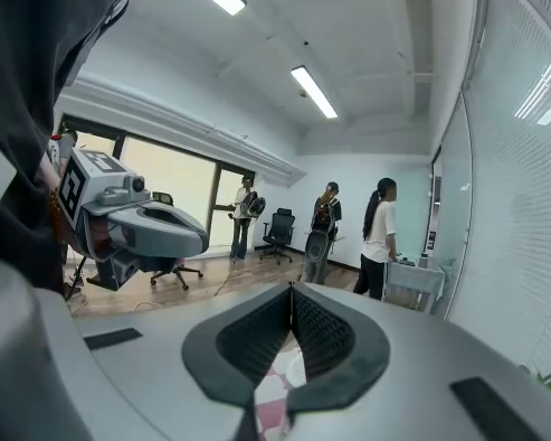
<question>depth of pixel (382, 278)
(Unit: m)</question>
<answer>approximately 1.4 metres</answer>
<question>How far from the camera would you say pixel (163, 191) is (m)?</question>
<answer>approximately 2.6 metres</answer>
<question>Say which is more distant from the camera: pixel (154, 284) or pixel (144, 151).</question>
<answer>pixel (144, 151)</answer>
<question>Tell me how far into the scene pixel (221, 249) sits, measured from the camera. (Unit: m)</question>
<answer>approximately 3.5 metres</answer>
<question>How far is pixel (414, 150) from me, looking through this camera (m)?</question>
<answer>approximately 2.5 metres</answer>
<question>Can you tell how far pixel (350, 277) is from the camera (m)?</question>
<answer>approximately 3.0 metres</answer>
